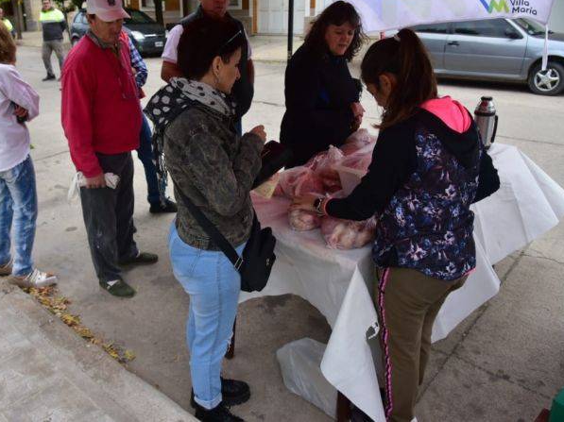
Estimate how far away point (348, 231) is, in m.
2.018
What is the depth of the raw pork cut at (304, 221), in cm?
218.9
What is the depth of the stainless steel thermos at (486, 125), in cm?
283.4
